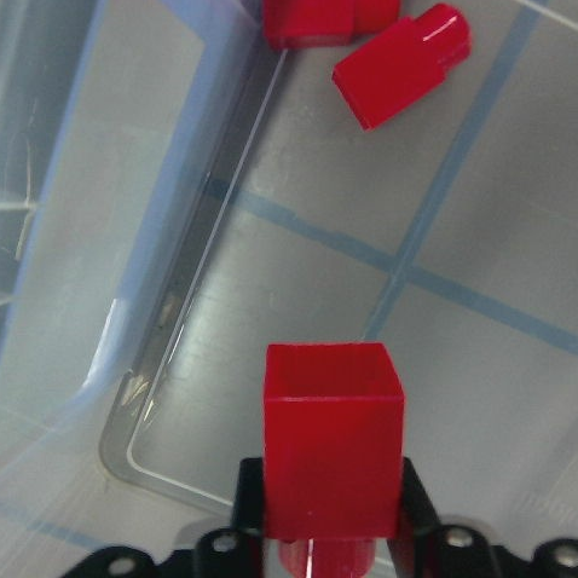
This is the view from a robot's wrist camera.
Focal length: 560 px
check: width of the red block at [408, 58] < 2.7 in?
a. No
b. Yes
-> b
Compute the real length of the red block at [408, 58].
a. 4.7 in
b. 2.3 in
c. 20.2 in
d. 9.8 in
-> b
